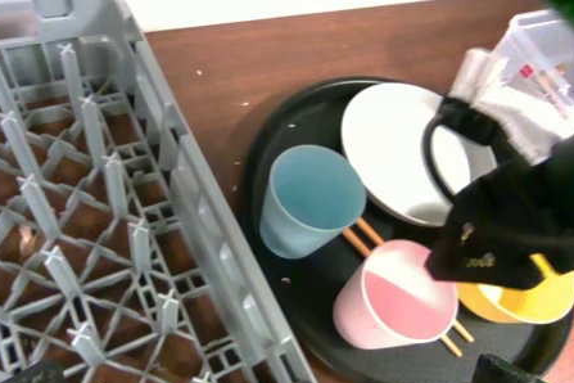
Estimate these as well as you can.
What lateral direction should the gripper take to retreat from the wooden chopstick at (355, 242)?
left
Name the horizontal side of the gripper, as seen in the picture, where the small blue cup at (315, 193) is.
right
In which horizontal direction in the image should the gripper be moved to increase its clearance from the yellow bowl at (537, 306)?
left
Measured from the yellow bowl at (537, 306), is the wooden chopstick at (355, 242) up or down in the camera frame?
up
